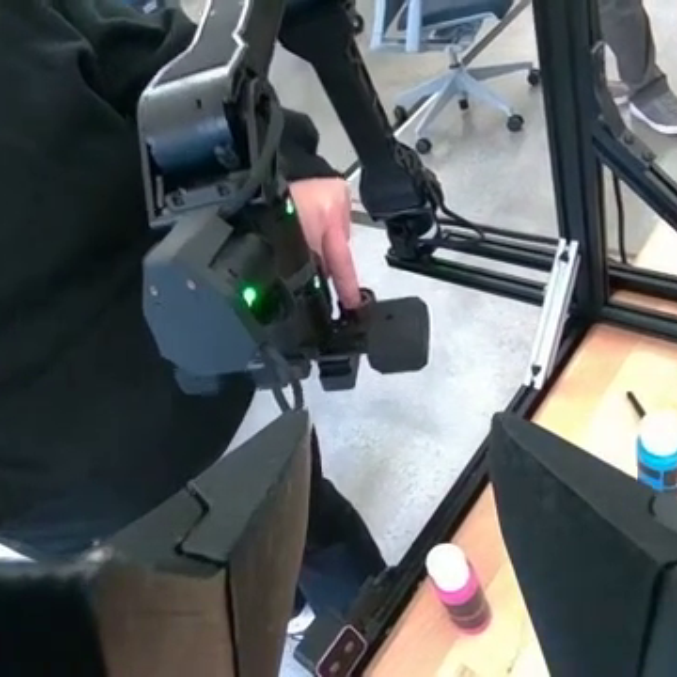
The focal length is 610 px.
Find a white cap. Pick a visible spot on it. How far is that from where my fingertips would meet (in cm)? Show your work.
Where the fingertips would meet: pixel (408, 437), depth ≈ 10.9 cm
White cap: pixel (450, 572), depth ≈ 42.6 cm
Ahead = object depth - fingertip depth = 42.6 - 10.9 = 31.7 cm
Right of the fingertips ≈ 6.1 cm
Down from the fingertips ≈ 14.9 cm
Distance = √(ahead² + right² + down²) = √(31.7² + 6.1² + 14.9²) = 35.6 cm
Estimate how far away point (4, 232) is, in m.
0.422
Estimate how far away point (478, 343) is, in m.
1.815
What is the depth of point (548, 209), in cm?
216.1
